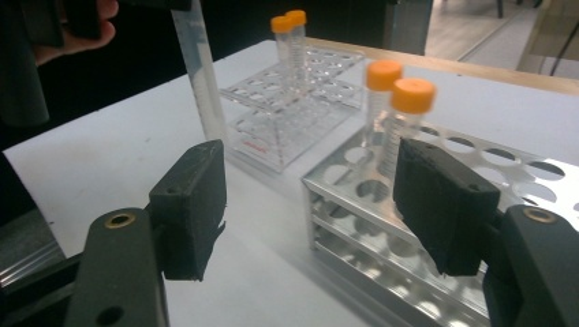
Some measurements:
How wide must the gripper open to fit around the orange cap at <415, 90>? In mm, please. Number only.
18
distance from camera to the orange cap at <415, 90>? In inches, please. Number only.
5.7
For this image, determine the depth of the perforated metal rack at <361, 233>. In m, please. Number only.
0.186
